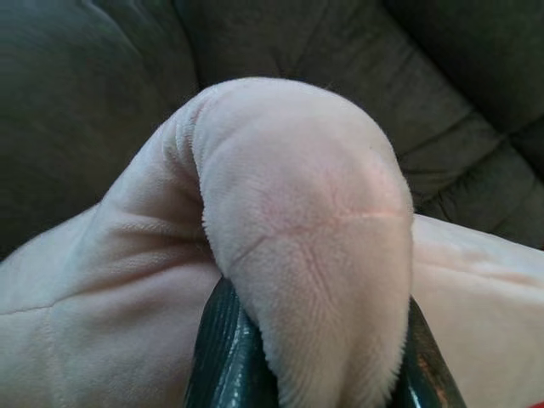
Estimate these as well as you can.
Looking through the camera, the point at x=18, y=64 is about 269 mm away.
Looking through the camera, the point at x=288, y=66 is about 506 mm away.
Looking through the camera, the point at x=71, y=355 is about 94 mm away.
